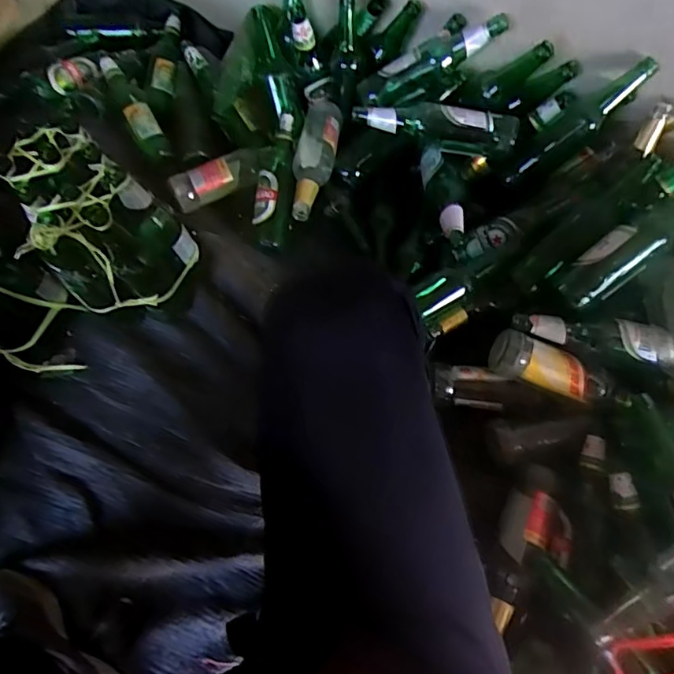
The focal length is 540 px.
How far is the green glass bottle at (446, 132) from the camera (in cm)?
87.0
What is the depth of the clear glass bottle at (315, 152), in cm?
94.4
